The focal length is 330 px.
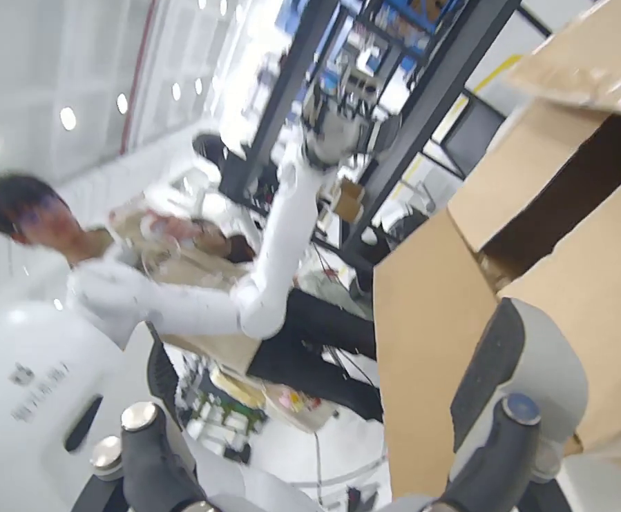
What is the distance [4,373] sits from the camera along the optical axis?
33.5cm

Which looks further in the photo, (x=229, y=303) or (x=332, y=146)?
(x=229, y=303)

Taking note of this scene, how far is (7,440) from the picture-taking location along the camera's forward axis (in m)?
0.303

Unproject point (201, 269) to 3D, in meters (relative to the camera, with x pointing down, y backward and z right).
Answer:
(0.052, -0.982, -0.318)

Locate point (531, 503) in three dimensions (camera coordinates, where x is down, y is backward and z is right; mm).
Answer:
(57, -66, 51)

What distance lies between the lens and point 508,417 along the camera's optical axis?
63 mm

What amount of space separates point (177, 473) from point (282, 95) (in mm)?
834

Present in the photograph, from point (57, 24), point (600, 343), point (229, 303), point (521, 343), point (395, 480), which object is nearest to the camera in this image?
point (521, 343)

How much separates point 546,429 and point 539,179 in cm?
22.7

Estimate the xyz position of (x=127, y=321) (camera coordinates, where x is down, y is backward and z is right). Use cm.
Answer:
(11.2, -55.5, -30.1)

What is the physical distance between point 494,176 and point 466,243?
67 mm

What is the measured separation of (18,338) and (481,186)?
508mm

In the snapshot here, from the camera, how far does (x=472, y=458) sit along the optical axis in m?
0.061

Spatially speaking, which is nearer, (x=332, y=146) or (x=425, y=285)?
(x=425, y=285)

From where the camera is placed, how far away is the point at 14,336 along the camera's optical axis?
36.8 centimetres

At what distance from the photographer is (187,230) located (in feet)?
3.483

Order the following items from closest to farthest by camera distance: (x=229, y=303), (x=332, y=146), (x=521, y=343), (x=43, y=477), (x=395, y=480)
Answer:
1. (x=521, y=343)
2. (x=395, y=480)
3. (x=43, y=477)
4. (x=332, y=146)
5. (x=229, y=303)

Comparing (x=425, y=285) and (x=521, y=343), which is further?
(x=425, y=285)

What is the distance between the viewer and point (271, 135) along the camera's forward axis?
2.849 ft

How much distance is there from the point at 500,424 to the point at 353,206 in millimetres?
963

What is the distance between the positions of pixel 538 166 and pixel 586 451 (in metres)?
0.199

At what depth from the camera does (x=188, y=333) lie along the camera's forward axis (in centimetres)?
64.3

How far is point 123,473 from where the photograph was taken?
0.235ft
